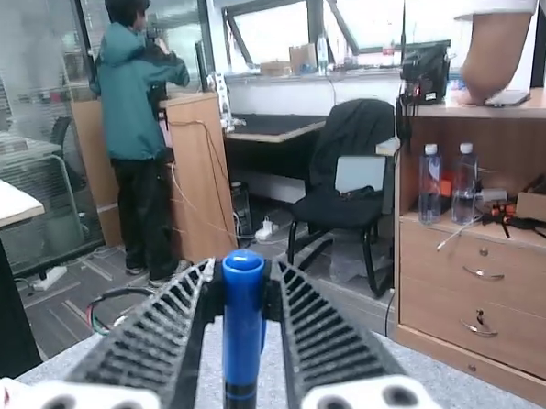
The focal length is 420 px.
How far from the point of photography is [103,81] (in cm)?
194.0

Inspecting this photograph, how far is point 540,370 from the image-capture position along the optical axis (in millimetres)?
1176

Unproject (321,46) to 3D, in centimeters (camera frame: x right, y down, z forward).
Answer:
(28.4, -92.5, 242.6)

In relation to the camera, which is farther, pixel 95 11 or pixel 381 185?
pixel 95 11

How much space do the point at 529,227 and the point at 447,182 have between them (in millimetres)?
261

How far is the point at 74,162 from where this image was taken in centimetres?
253.0

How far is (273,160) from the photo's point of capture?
8.779ft

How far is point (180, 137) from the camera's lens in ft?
6.754

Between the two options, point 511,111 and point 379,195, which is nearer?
point 511,111

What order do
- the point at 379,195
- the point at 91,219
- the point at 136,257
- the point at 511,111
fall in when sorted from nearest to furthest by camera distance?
the point at 511,111 → the point at 379,195 → the point at 136,257 → the point at 91,219

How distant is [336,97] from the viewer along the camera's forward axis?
96.24 inches

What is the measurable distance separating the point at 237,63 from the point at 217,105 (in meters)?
0.989

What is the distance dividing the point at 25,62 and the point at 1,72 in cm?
13.7

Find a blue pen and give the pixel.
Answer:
(241, 337)

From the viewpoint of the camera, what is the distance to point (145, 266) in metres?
2.317

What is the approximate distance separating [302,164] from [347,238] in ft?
1.731

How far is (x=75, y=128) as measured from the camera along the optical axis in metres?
2.441

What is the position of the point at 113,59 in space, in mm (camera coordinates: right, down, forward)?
(-721, -657, 1863)
